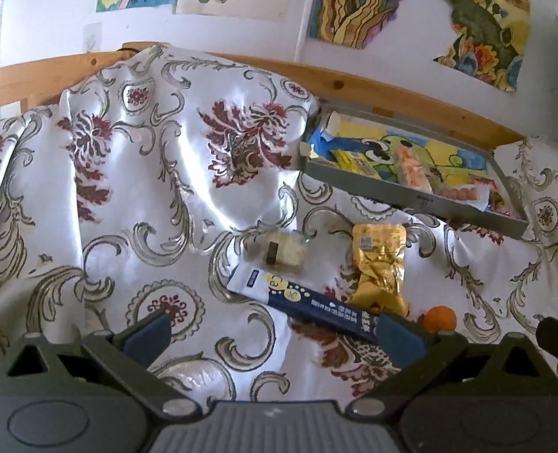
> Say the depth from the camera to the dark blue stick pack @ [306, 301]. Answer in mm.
296
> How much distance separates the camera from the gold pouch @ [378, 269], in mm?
329
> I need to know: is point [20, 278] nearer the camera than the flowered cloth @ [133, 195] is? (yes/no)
yes
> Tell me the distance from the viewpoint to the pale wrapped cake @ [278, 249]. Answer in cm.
32.9
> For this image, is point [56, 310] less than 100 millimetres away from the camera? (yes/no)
no
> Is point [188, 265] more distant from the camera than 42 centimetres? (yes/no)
no
